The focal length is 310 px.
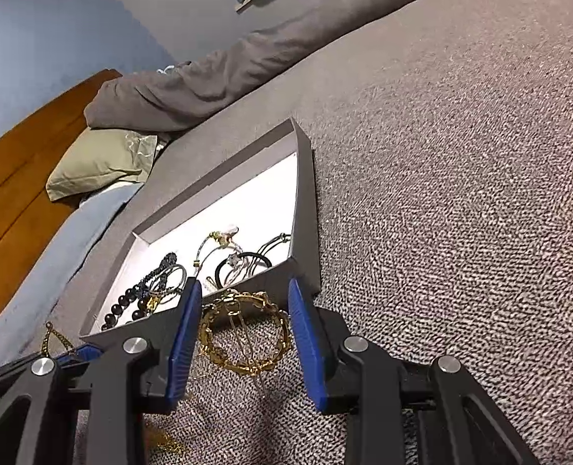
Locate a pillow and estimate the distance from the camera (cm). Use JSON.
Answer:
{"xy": [105, 163], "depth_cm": 91.7}

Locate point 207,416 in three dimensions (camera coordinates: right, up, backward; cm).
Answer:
(-4.2, -11.0, -15.7)

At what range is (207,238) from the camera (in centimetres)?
32.2

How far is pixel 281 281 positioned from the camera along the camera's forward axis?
0.176 meters

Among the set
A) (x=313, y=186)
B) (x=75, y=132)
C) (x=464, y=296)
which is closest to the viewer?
(x=464, y=296)

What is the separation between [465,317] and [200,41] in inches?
99.49

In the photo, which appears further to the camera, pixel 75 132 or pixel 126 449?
pixel 75 132

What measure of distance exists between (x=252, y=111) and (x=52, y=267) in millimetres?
644

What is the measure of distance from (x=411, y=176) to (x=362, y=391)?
0.531 ft

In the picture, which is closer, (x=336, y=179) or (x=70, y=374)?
(x=70, y=374)

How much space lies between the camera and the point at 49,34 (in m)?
1.161

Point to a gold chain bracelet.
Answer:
(247, 340)

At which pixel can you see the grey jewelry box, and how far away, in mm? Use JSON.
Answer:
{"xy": [305, 214], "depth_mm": 205}

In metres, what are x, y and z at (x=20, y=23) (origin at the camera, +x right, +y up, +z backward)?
(-1.497, 1.212, -0.981)

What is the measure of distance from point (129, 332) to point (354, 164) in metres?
0.236

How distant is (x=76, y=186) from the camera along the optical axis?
955mm

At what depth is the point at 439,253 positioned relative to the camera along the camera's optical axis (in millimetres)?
143

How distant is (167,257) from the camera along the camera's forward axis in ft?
1.140

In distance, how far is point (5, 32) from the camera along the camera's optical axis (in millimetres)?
897

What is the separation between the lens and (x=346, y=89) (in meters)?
0.405
